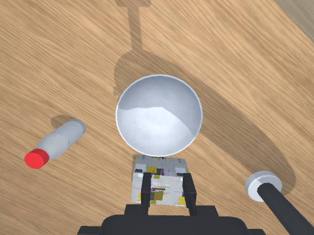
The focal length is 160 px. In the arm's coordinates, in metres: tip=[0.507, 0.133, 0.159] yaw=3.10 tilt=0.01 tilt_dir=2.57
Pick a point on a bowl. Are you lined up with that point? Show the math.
Bowl: pixel (159, 115)
Where the gripper would land: (160, 111)
Gap right in the image ≈ -0.003 m
Gap up in the image ≈ -0.009 m
Image right, in the arm's axes = (cos(yaw), sin(yaw)) = (cos(3.10), sin(3.10)) = (-0.999, 0.042)
Image up, in the arm's axes = (-sin(yaw), cos(yaw)) = (-0.042, -0.999)
Move = gap right × image right + gap up × image up = -0.003 × (-0.999, 0.042) + (-0.009) × (-0.042, -0.999) = (0.003, 0.009) m
Target = tip + move = (0.507, 0.133) + (0.003, 0.009) = (0.510, 0.142) m
Distance to move = √(0.003² + 0.009²) = 0.009 m
Lined up (within 0.02 m)? 0.009 < 0.02, so yes
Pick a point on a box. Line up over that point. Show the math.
Box: pixel (161, 179)
Where the gripper would land: (160, 111)
Gap right in the image ≈ 0.002 m
Gap up in the image ≈ -0.133 m
Image right, in the arm's axes = (cos(yaw), sin(yaw)) = (cos(3.10), sin(3.10)) = (-0.999, 0.042)
Image up, in the arm's axes = (-sin(yaw), cos(yaw)) = (-0.042, -0.999)
Move = gap right × image right + gap up × image up = 0.002 × (-0.999, 0.042) + (-0.133) × (-0.042, -0.999) = (0.004, 0.133) m
Target = tip + move = (0.507, 0.133) + (0.004, 0.133) = (0.511, 0.266) m
Distance to move = √(0.004² + 0.133²) = 0.133 m
Lined up to begin with (within 0.02 m)? 0.133 ≥ 0.02, so no
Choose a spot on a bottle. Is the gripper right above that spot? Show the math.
Bottle: pixel (55, 144)
Where the gripper would land: (160, 111)
Gap right in the image ≈ -0.187 m
Gap up in the image ≈ -0.031 m
Image right, in the arm's axes = (cos(yaw), sin(yaw)) = (cos(3.10), sin(3.10)) = (-0.999, 0.042)
Image up, in the arm's axes = (-sin(yaw), cos(yaw)) = (-0.042, -0.999)
Move = gap right × image right + gap up × image up = -0.187 × (-0.999, 0.042) + (-0.031) × (-0.042, -0.999) = (0.188, 0.023) m
Target = tip + move = (0.507, 0.133) + (0.188, 0.023) = (0.695, 0.156) m
Distance to move = √(0.188² + 0.023²) = 0.189 m
Lined up (within 0.02 m)? 0.189 ≥ 0.02, so no
